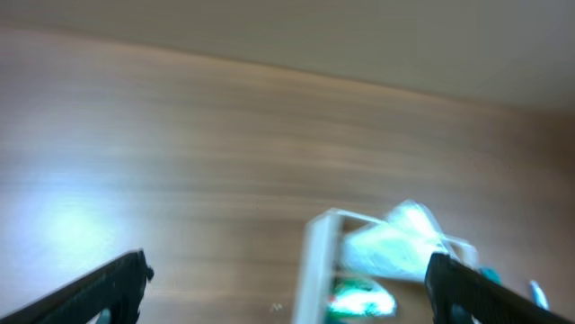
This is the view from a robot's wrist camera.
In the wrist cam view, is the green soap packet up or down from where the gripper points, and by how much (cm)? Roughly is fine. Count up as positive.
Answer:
-24
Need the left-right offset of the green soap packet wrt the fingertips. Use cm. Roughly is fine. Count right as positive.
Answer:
9
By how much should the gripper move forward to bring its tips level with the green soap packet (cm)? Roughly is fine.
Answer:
18
